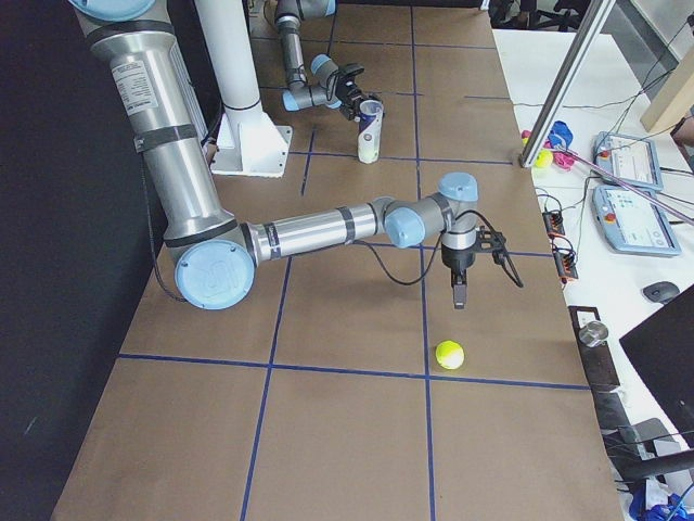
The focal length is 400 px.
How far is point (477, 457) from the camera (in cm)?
90.5
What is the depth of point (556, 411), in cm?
95.6
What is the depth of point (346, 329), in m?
1.080
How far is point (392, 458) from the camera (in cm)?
90.2
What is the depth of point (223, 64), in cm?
115.1
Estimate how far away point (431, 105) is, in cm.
165.2
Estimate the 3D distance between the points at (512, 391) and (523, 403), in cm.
3.5
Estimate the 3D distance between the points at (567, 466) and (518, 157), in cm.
100.6
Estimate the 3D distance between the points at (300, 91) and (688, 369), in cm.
137.3
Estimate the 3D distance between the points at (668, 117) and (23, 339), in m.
2.281
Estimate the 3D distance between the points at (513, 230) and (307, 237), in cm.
76.7
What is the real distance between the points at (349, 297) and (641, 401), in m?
0.824
